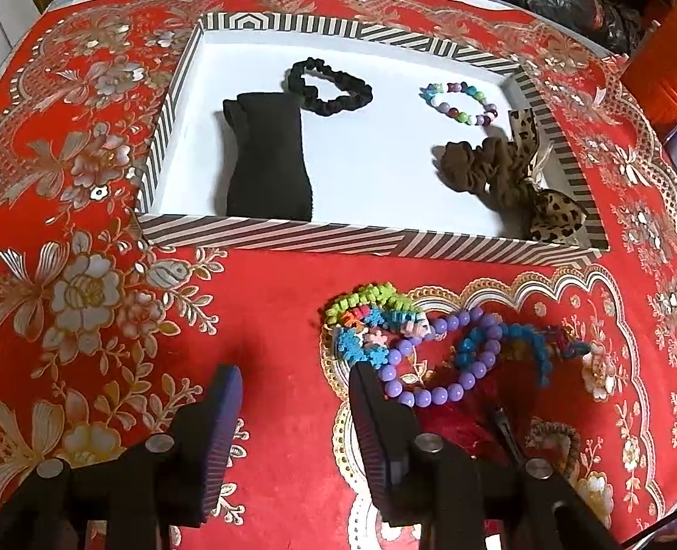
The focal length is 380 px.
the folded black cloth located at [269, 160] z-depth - 21.3 cm
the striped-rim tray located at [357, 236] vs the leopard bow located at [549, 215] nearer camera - The striped-rim tray
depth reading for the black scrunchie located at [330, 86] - 29.2 cm
